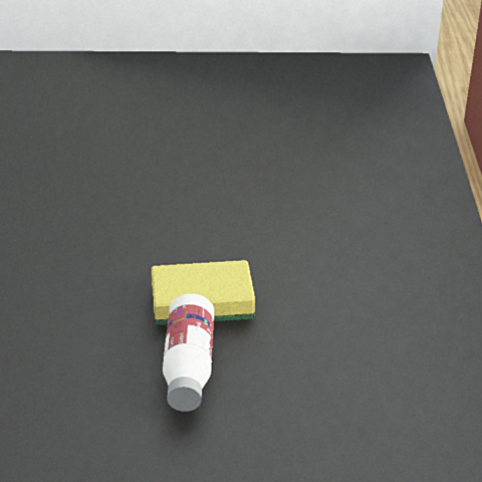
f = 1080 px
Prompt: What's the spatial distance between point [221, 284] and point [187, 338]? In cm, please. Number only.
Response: 10.6

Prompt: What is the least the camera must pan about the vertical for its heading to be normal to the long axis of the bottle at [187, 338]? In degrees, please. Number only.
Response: 89

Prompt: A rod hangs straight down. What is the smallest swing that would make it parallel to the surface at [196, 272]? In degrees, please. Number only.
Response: 90

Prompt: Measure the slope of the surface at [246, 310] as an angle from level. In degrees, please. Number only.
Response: 88

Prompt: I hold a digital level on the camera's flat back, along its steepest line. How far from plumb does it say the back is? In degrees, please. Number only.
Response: 36

